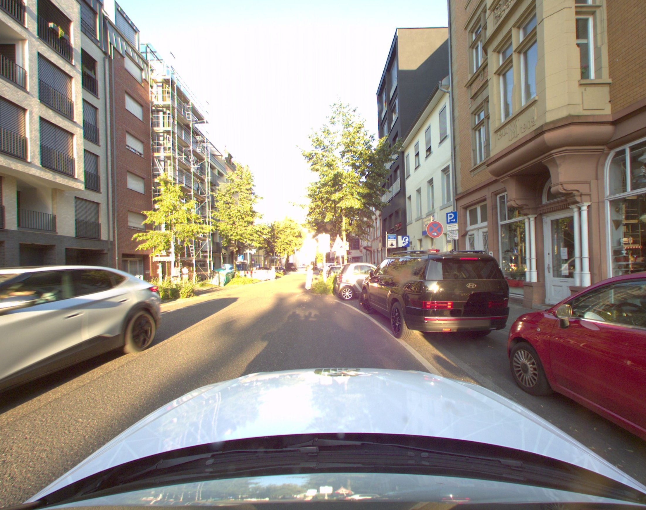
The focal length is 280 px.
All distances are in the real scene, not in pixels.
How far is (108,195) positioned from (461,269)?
69.7 feet

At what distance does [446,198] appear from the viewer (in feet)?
50.0

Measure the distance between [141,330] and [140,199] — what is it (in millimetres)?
20209

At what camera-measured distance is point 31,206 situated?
15104 millimetres

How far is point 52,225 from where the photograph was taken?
593 inches

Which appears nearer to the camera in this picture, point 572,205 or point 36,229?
point 572,205

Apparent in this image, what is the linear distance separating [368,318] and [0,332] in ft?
21.2

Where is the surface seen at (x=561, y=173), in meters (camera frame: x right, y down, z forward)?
(5.66, -1.90, 6.54)

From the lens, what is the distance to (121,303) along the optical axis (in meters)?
4.83

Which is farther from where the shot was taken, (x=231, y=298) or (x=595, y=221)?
(x=231, y=298)

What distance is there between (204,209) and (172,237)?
61.5 ft

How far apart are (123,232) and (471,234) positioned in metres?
21.6

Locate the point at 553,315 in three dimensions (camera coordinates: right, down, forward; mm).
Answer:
(2295, 593, 2722)

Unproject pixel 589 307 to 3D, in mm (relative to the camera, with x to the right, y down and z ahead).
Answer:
(2481, 487, 2536)

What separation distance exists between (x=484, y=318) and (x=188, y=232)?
1519cm

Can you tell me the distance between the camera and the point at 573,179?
21.3 ft

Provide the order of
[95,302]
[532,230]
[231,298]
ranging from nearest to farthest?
[95,302]
[532,230]
[231,298]

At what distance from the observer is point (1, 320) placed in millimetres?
3168

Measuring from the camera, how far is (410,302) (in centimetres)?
505

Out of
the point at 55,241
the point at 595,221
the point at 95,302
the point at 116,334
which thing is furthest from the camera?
the point at 55,241

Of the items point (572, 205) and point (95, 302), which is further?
point (572, 205)

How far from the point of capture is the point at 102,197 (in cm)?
1821

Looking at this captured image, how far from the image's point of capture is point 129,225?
2069cm
